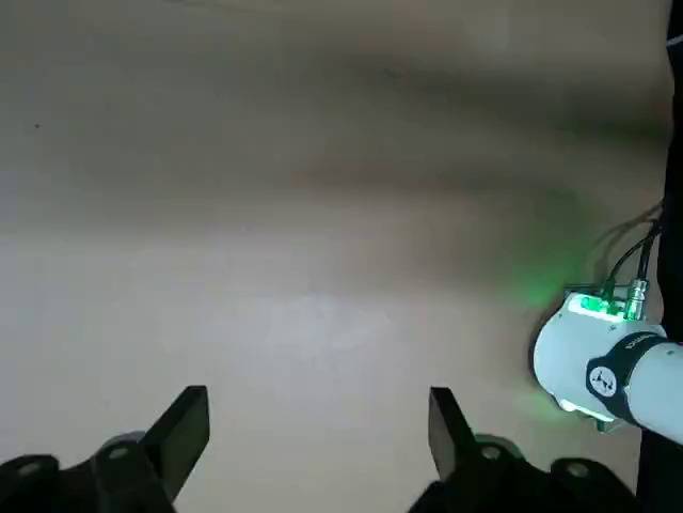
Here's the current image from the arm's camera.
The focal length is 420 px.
Q: So how far away from us is the point at x=359, y=324 in this picture in cm? Number only.
A: 54.5
Q: Which of these is closer to the viewer: the point at x=451, y=447 or the point at x=430, y=204?
A: point at x=451, y=447
Q: Who's farther from the camera here, the point at x=503, y=382 or the point at x=265, y=281?
A: point at x=503, y=382
Q: Tell me how far into the scene the point at x=285, y=243 sits, measured from the camera. Use cm. Number only.
A: 50.5
Q: Find the depth of the point at x=411, y=92. Use cm. Number only.
A: 53.6
Q: Give an estimate of the distance between the point at x=451, y=447 and the point at x=265, y=281. Use cm. Number only.
A: 41.2
Q: The point at x=359, y=324 from the point at x=430, y=204, distance in cm? Number only.
A: 18.7
